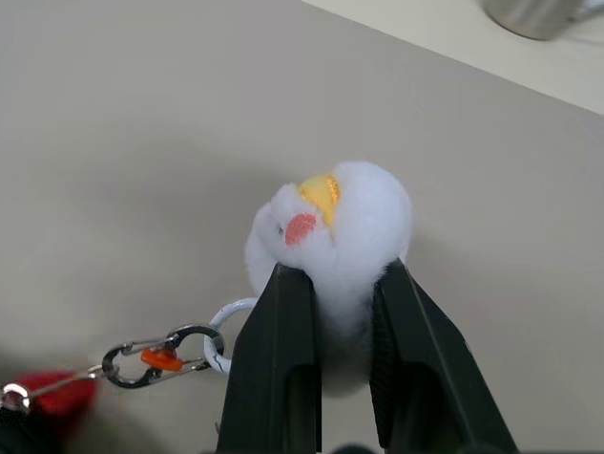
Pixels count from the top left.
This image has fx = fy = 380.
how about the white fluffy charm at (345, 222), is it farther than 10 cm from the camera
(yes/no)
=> No
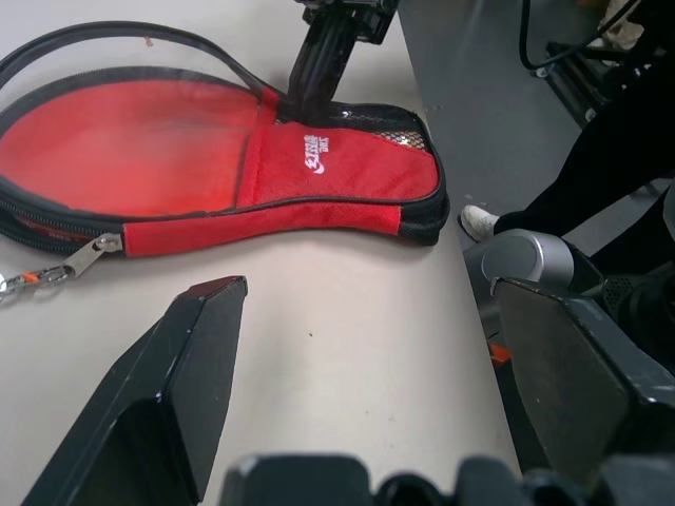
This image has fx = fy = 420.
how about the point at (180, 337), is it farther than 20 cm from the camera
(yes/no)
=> No
